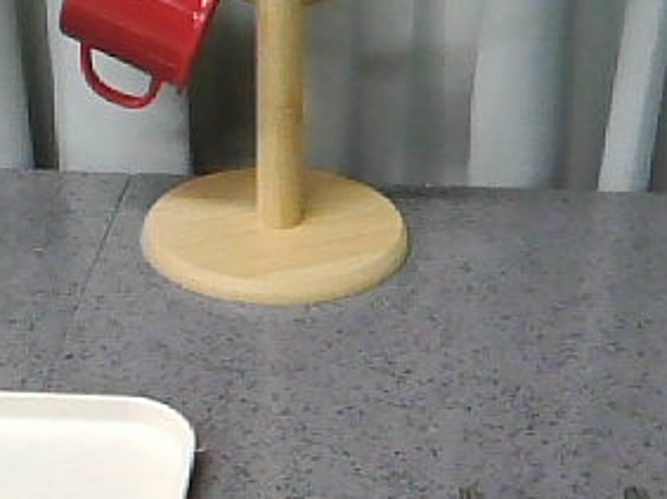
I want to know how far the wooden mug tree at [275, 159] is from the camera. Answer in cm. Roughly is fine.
64 centimetres from the camera.

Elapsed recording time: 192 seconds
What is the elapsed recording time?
The elapsed recording time is 192 seconds.

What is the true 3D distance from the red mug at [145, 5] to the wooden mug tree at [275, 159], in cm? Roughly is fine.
It comes to 11 centimetres.

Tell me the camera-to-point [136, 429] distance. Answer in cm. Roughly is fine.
Depth: 49 centimetres.

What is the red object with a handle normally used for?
Drinking beverages

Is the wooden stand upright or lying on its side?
The wooden stand is upright.

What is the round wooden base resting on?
A grey speckled surface

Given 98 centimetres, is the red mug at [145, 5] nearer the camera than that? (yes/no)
yes

